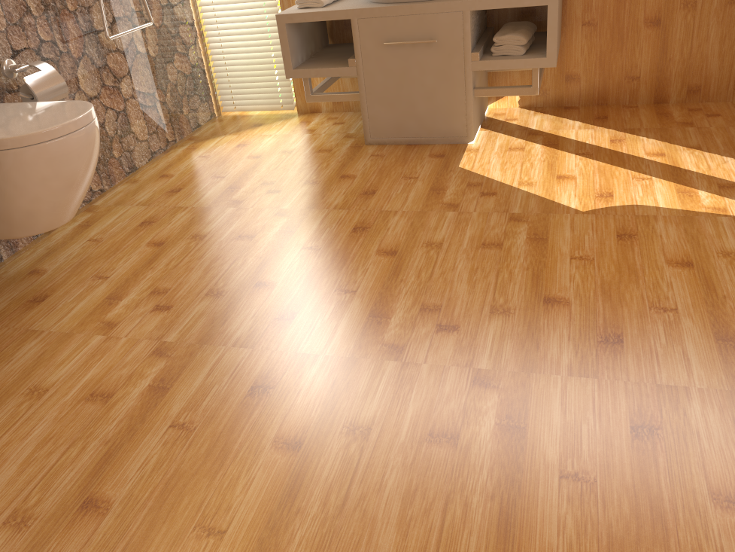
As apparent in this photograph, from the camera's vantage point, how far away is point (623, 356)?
1.52 metres

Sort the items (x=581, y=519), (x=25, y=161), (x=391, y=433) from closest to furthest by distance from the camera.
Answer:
1. (x=581, y=519)
2. (x=391, y=433)
3. (x=25, y=161)

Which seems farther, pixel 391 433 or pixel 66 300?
pixel 66 300

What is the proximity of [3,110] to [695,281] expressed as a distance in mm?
2085

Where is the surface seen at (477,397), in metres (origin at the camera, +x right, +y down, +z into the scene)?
(0.24, 0.26, 1.45)

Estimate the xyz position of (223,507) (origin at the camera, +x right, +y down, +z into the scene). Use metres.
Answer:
(-0.27, 0.44, 1.26)

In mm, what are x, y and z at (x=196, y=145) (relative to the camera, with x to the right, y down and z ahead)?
(-829, -631, 3234)

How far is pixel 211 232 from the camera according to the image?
7.70 feet

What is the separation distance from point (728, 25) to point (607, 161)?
0.91 m

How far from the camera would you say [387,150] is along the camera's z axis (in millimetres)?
2882

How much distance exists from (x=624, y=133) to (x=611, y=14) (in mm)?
564

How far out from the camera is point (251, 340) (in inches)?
68.3

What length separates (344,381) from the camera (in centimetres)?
155

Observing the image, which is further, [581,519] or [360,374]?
[360,374]

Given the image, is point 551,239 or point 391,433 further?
point 551,239

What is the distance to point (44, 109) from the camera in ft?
6.62

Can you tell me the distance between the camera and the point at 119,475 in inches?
53.7

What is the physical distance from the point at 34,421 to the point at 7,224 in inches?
28.3

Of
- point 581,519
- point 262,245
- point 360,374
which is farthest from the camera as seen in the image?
point 262,245

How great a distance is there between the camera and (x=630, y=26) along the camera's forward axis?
9.49 feet

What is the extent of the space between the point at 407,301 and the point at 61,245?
4.44 ft

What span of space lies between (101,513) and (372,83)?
2064mm

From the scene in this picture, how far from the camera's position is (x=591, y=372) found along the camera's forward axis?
1.48m
